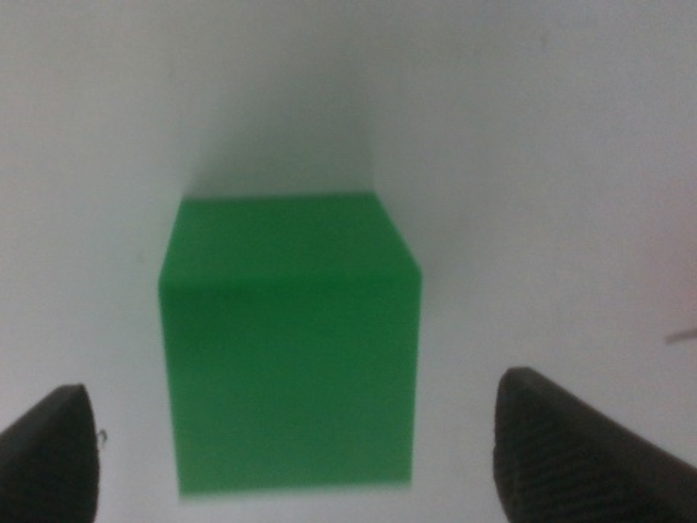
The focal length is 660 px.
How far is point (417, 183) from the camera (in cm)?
15.5
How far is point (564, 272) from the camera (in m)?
0.166
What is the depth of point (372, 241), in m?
0.134
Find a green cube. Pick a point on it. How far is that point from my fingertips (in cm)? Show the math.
Where the fingertips would meet: pixel (306, 422), depth: about 11.9 cm
Green cube: pixel (292, 345), depth: about 11.8 cm
Ahead = object depth - fingertip depth = 11.8 - 11.9 = -0.1 cm
Right of the fingertips: about -0.3 cm
Down from the fingertips: about -1.4 cm
Straight-line distance = sqrt(ahead^2 + right^2 + down^2) = sqrt((-0.1)^2 + (-0.3)^2 + (-1.4)^2) = 1.4 cm
